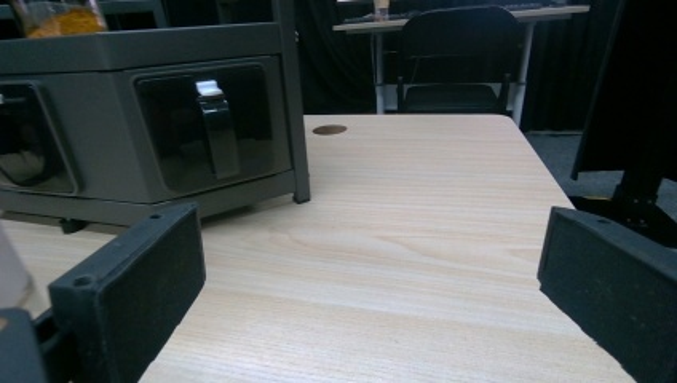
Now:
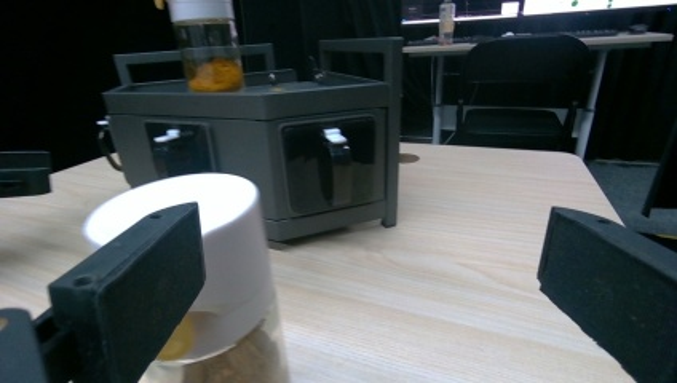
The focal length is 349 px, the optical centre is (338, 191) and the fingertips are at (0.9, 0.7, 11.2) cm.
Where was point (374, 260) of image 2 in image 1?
[277, 243]
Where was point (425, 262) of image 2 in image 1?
[338, 239]
